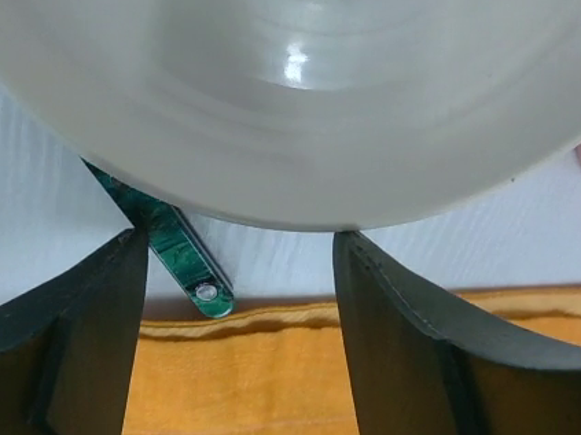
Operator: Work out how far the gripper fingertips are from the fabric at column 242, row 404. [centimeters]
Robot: About 7 centimeters.
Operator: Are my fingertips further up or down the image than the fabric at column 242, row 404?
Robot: Up.
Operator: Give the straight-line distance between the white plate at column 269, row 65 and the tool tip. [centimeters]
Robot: About 5 centimeters.
